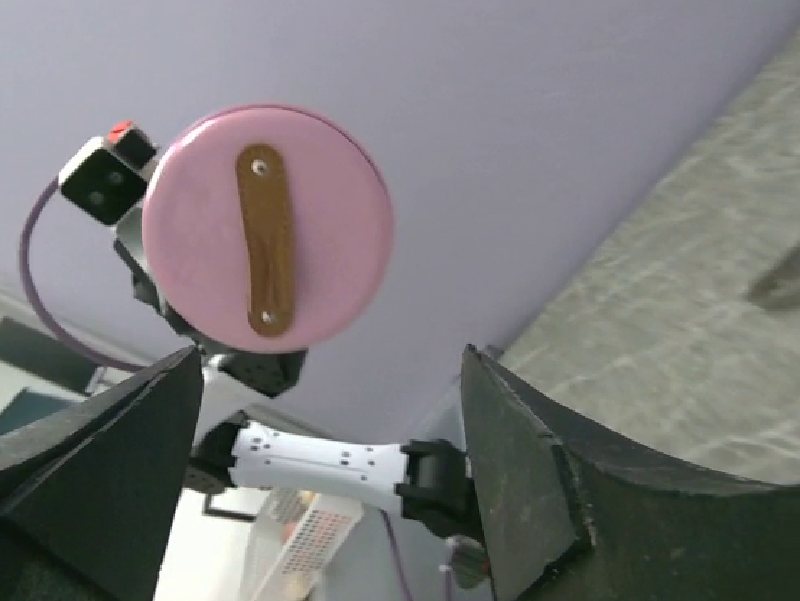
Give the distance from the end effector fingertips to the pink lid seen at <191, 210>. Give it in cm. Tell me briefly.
Straight-line range from the fingertips to the pink lid seen at <191, 210>: 11.1 cm.
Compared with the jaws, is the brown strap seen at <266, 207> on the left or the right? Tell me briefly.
The brown strap seen at <266, 207> is positioned to the gripper's left.
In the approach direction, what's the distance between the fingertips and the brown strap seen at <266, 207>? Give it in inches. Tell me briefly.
The approach-axis offset between the TCP and the brown strap seen at <266, 207> is 3.5 in.
